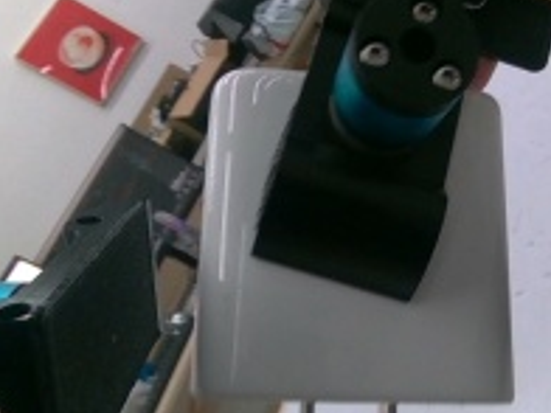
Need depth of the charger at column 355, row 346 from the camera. About 8.2 cm
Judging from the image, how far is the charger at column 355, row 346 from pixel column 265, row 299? About 1.4 cm
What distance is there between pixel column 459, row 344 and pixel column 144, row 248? About 5.1 cm
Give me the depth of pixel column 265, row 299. About 8.3 cm
